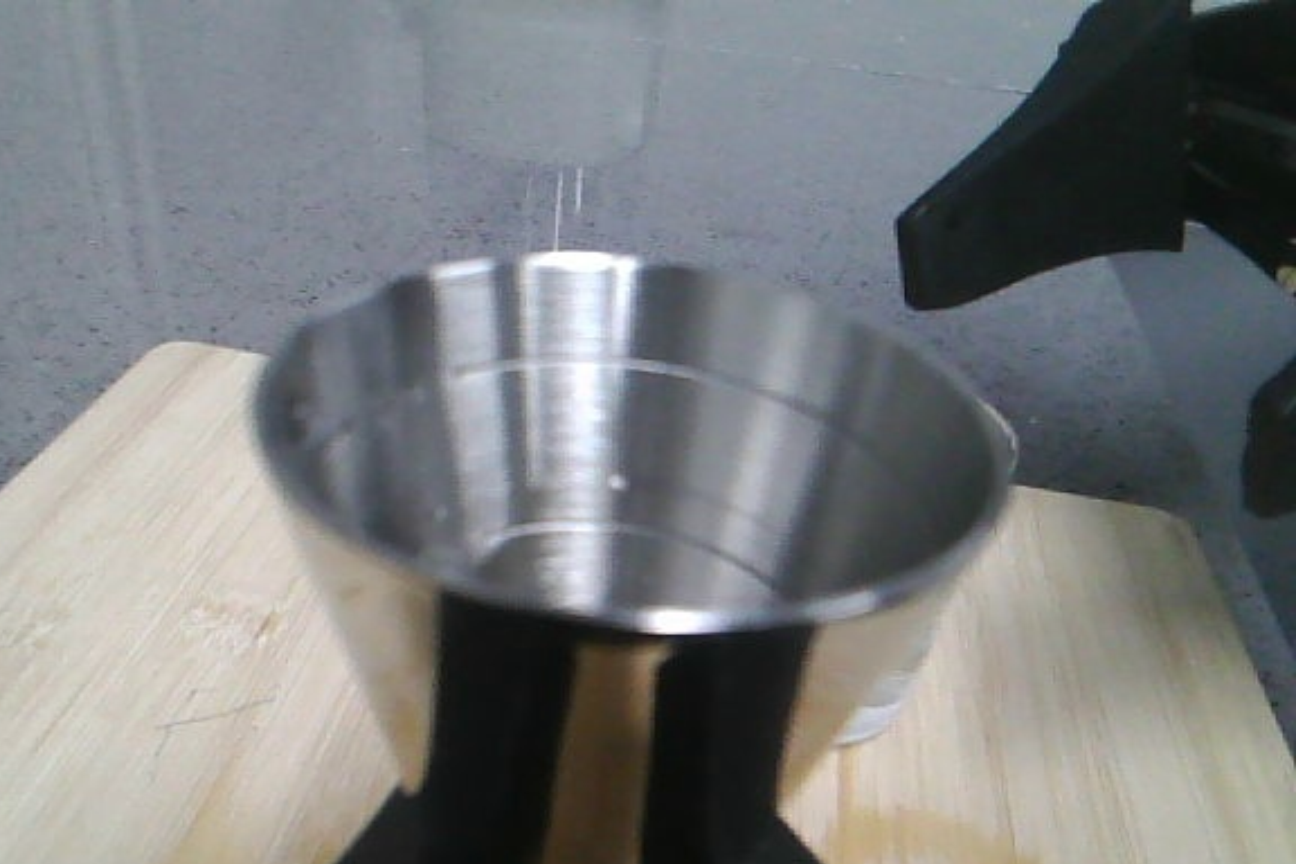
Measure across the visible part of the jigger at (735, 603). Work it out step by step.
Physical span ≈ 4.0 cm
Endpoints: (383, 724), (997, 514)
Apparent span = sqrt((997 - 383)^2 + (724 - 514)^2) = 649 px
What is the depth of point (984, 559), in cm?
26.1
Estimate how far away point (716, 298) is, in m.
0.089
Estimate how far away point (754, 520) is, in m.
0.088
